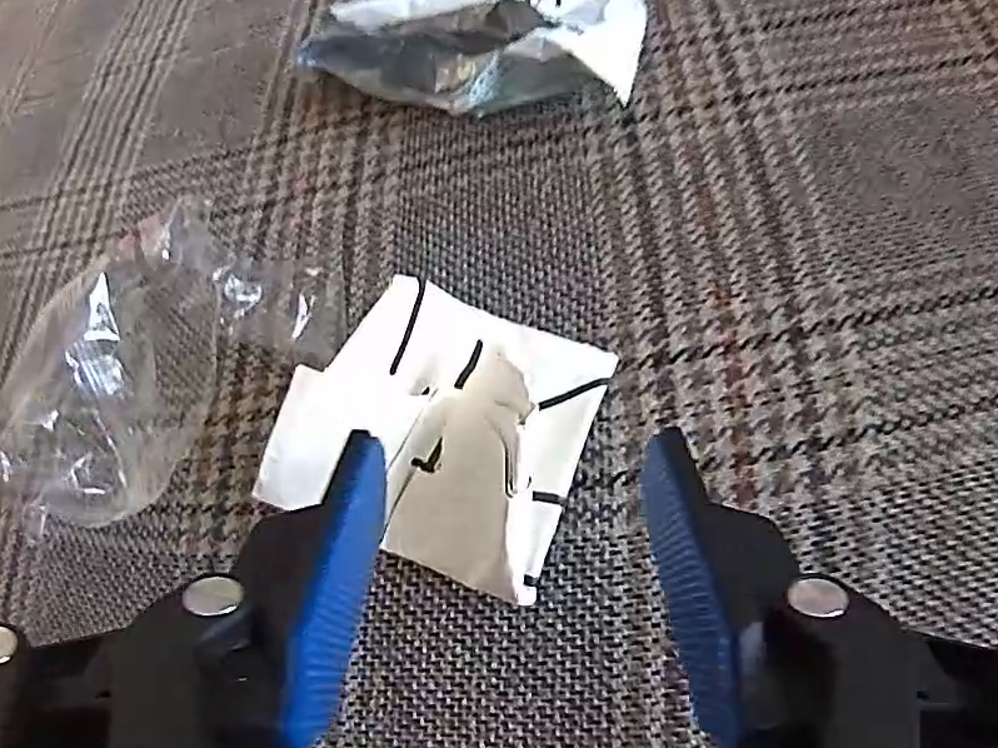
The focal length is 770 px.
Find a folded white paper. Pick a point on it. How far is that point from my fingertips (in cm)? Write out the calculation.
Where the fingertips would meet: at (514, 477), depth ≈ 12.9 cm
Folded white paper: at (459, 432), depth ≈ 16.1 cm
Ahead = object depth − fingertip depth = 16.1 − 12.9 = 3.2 cm
Right of the fingertips ≈ -1.1 cm
Down from the fingertips ≈ -0.1 cm
Straight-line distance = √(ahead² + right² + down²) = √(3.2² + (-1.1)² + (-0.1)²) = 3.4 cm
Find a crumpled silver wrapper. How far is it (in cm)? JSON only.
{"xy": [485, 41], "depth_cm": 21.0}
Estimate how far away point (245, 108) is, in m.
0.283
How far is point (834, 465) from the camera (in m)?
0.155
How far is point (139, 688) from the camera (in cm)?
6.1
